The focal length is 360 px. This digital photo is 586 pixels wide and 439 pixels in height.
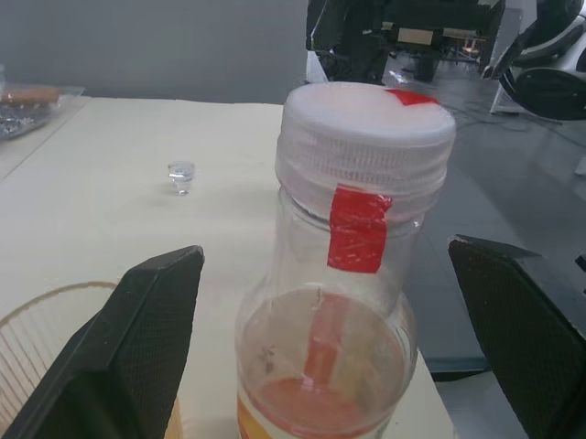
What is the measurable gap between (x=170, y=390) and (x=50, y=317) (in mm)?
116

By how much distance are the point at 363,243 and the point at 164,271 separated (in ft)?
0.145

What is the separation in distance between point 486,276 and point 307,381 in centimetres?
6.1

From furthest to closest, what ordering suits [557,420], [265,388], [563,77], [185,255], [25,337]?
1. [563,77]
2. [25,337]
3. [265,388]
4. [185,255]
5. [557,420]

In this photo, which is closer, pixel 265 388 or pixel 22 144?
pixel 265 388

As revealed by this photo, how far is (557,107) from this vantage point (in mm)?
308

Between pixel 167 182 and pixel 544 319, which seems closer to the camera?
pixel 544 319

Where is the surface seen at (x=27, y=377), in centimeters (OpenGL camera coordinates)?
(-11.0, -6.5, -14.8)

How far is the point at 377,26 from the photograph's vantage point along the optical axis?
0.209 m

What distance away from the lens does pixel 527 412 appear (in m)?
0.069

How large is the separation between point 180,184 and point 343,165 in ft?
1.171

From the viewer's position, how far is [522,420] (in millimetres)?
71

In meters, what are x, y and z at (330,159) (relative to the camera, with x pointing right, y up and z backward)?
(0.007, 0.011, -0.067)

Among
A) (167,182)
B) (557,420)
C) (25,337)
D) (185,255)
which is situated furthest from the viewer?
(167,182)

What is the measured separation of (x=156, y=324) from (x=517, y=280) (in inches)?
2.81

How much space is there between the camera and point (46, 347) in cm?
15.5

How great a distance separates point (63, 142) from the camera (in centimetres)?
47.5

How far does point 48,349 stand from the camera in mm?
156

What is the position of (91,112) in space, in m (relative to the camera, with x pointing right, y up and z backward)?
(-0.318, 0.170, -0.565)

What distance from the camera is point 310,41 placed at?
0.163m

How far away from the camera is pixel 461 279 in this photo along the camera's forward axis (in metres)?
0.091

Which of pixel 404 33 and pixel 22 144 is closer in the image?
pixel 404 33

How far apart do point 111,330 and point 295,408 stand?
7.2cm
